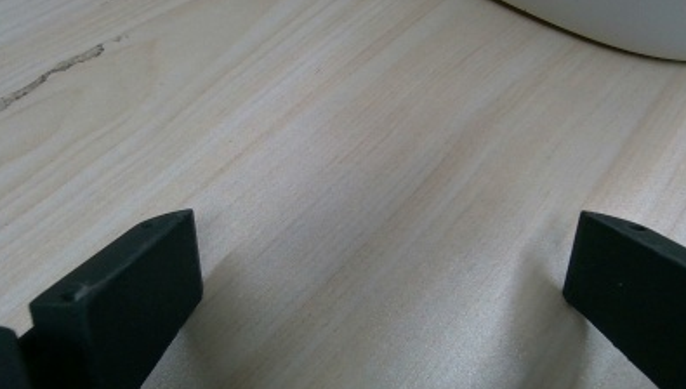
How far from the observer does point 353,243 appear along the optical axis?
0.106 meters

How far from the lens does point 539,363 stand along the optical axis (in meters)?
0.091

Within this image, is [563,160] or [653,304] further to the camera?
[563,160]

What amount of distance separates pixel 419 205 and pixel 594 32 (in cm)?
9.4

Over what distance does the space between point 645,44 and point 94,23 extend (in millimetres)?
202

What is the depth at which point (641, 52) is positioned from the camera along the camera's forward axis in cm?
13.1

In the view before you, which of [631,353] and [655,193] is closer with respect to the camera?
[631,353]

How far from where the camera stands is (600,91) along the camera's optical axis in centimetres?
12.8

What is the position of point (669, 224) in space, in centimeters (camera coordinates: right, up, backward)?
(9.4, -0.9, -10.6)

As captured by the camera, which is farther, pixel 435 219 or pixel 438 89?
pixel 438 89

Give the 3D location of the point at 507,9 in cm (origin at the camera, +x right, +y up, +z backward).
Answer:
(6.5, 7.3, -14.7)

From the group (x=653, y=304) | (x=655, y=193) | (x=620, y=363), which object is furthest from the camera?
(x=655, y=193)

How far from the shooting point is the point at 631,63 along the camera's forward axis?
5.27 inches

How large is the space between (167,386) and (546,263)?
0.102m

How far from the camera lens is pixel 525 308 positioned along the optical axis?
0.317 feet

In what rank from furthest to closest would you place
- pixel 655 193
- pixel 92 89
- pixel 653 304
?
pixel 92 89 → pixel 655 193 → pixel 653 304

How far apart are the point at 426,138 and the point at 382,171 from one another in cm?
1.9

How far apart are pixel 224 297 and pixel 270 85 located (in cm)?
7.3

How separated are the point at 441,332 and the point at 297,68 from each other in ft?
0.324

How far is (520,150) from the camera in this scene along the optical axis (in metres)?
0.118

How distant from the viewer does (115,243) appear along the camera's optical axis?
0.229ft

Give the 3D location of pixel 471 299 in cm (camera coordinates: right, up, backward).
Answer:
(3.4, -2.8, -9.8)

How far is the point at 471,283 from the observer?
0.100 m
